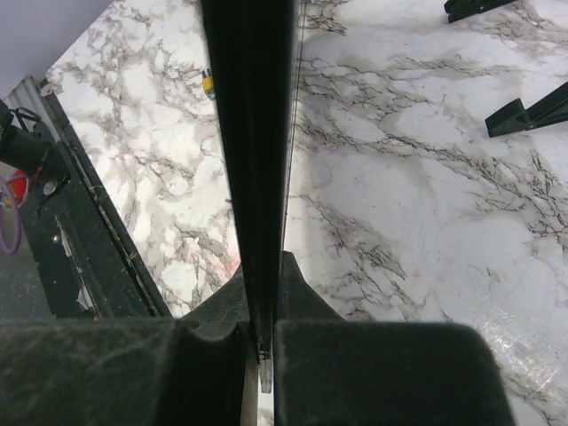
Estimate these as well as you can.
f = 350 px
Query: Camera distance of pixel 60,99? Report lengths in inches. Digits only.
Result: 26.2
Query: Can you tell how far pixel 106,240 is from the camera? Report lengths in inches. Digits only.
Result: 18.6
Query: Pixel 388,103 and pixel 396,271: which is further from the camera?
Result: pixel 388,103
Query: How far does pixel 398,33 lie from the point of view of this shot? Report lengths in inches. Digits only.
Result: 15.6
